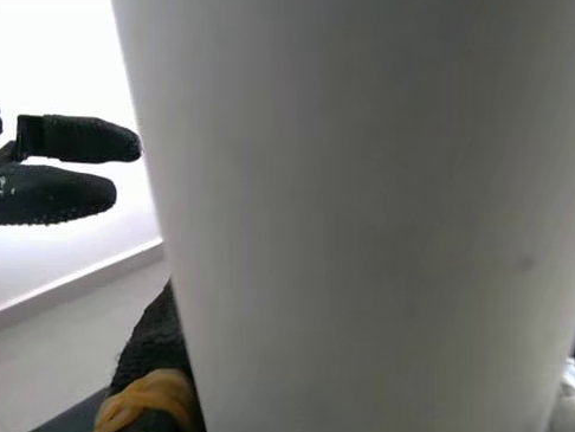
**Report the depth value at the point at column 347, row 46. Give it in mm. No need to be exact.**
roughly 41 mm

**How far apart are the point at column 557, row 171 and the point at column 475, row 189 in real space, point to point? Give it in mm. No need to be exact.**
roughly 9 mm

**How much is the distance from the point at column 257, row 251 to the point at column 532, row 66? Give it in mm. No need to be exact.**
roughly 32 mm

**In this image, is the point at column 422, row 217 over 20 mm away from the camera?**
yes

**What's the camera's distance to the point at column 532, row 66? Give it in mm. No need to be exact.**
roughly 40 mm

